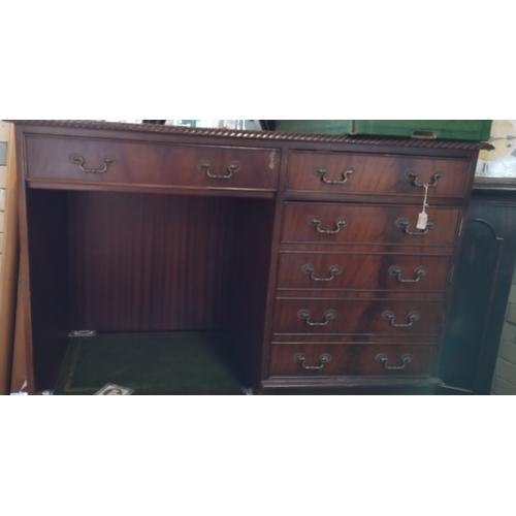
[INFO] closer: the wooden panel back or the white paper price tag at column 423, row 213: The white paper price tag.
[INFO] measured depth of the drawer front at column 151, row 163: 1.7 m.
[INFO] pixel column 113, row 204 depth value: 2.1 m.
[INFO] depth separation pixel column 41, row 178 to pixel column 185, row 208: 0.6 m.
